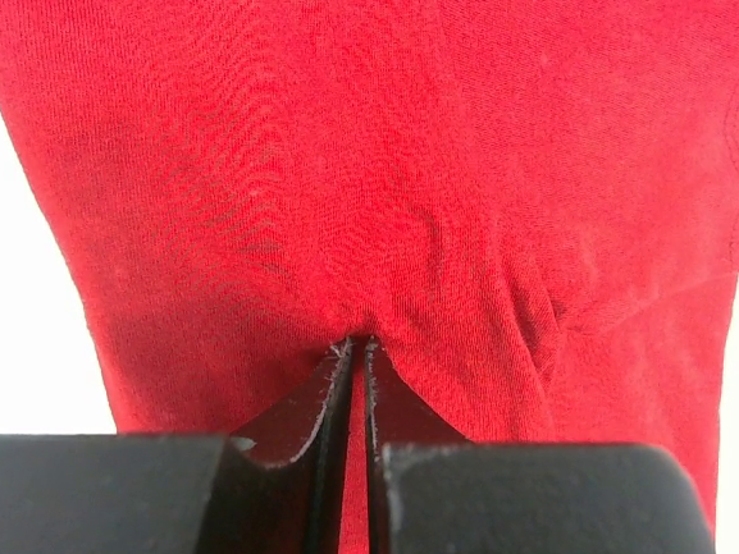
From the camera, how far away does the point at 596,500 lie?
0.031m

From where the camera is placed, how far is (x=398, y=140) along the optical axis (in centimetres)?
15.5

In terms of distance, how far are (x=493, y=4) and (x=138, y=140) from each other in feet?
0.368

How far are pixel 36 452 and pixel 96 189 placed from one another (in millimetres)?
117

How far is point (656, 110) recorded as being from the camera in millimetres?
178

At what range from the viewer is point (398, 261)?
15.8cm

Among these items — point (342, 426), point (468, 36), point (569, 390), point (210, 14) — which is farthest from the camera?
point (569, 390)

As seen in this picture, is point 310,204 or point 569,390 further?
point 569,390

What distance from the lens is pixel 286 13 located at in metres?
0.138

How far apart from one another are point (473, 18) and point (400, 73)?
0.095 feet

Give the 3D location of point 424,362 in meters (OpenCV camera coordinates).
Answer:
(0.018, 0.028, 0.164)

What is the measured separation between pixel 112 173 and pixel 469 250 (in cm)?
10.6

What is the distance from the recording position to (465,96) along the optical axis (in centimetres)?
15.8

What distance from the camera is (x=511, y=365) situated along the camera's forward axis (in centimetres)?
17.4

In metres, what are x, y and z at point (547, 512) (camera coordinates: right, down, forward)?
(0.011, 0.015, 0.031)

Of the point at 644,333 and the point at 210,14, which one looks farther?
the point at 644,333

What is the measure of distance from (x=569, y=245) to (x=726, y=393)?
117mm

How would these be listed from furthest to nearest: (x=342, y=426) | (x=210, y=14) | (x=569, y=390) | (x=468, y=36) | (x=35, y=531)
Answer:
(x=569, y=390), (x=468, y=36), (x=210, y=14), (x=342, y=426), (x=35, y=531)

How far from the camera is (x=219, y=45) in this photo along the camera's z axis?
0.443 feet

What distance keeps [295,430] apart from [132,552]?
0.053 metres

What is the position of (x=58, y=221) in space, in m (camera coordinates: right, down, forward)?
(-0.081, -0.014, 0.131)

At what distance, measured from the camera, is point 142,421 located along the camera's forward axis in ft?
0.475
